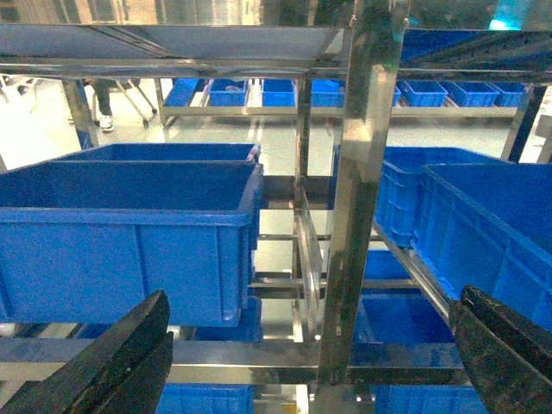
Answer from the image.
How far do I shift left or right to line up with the blue box at (98, 235)? I need it in centimeters.
Just about 23.6 centimeters left.
Forward gap along the approach axis between gripper tips and the blue box at (98, 235)? I need it in centimeters.
28.6 centimeters forward.
